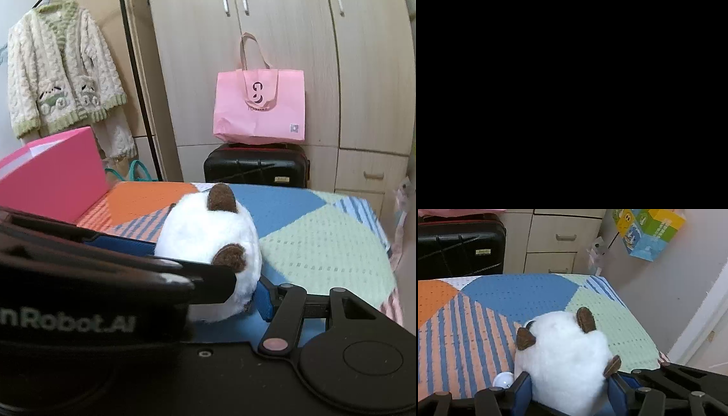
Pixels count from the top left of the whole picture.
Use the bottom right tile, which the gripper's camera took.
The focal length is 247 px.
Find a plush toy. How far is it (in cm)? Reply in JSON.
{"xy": [565, 361], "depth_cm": 15.0}
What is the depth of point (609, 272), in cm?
106.9
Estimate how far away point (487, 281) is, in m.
0.299
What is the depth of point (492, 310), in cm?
26.1
